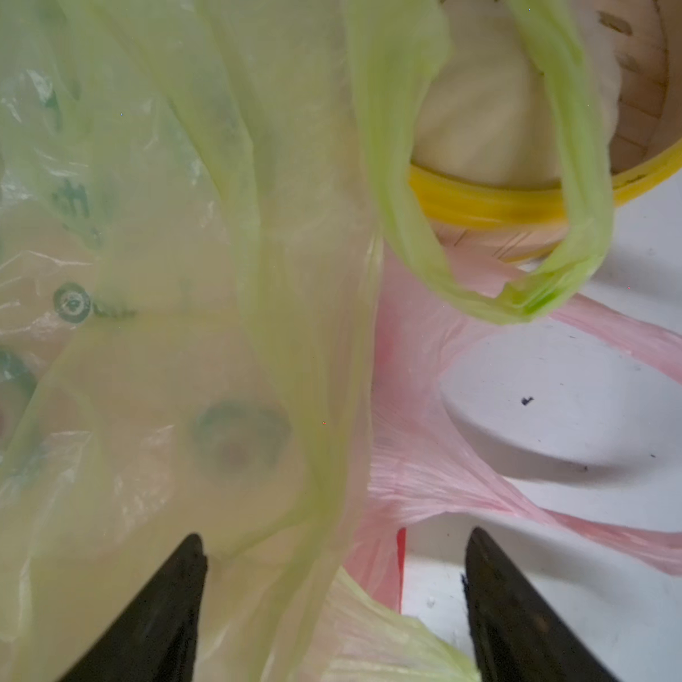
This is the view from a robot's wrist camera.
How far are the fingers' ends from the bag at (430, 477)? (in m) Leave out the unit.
0.070
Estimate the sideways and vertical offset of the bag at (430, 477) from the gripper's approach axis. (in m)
right 0.041 and down 0.029
